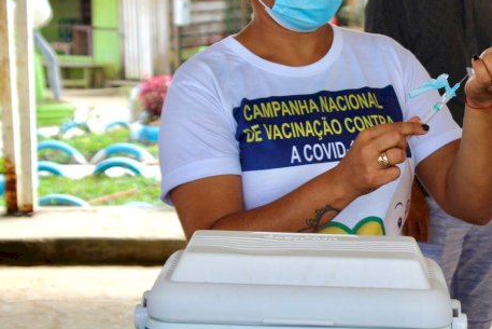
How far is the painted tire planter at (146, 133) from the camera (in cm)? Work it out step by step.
Opposite edges: (129, 133), (159, 133)
Physical size ≈ 31.6 cm
Apparent size = 159 - 129 = 30 px
Focal length ≈ 1000 px
Depth = focal length · physical size / apparent size = 1000 · 31.6 / 30 = 1053.3 cm
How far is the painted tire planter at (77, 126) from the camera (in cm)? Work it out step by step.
Opposite edges: (58, 131), (90, 129)
Physical size ≈ 35.8 cm
Apparent size = √((90 - 58)² + (131 - 129)²) = 32 px
Depth = focal length · physical size / apparent size = 1000 · 35.8 / 32 = 1118.8 cm
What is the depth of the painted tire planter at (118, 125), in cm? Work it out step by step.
Opposite edges: (104, 126), (130, 125)
Physical size ≈ 29.1 cm
Apparent size = √((130 - 104)² + (126 - 125)²) = 26 px
Depth = focal length · physical size / apparent size = 1000 · 29.1 / 26 = 1119.2 cm
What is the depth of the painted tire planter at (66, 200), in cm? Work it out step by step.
Opposite edges: (38, 201), (88, 202)
Physical size ≈ 36.2 cm
Apparent size = √((88 - 38)² + (202 - 201)²) = 50 px
Depth = focal length · physical size / apparent size = 1000 · 36.2 / 50 = 724.0 cm
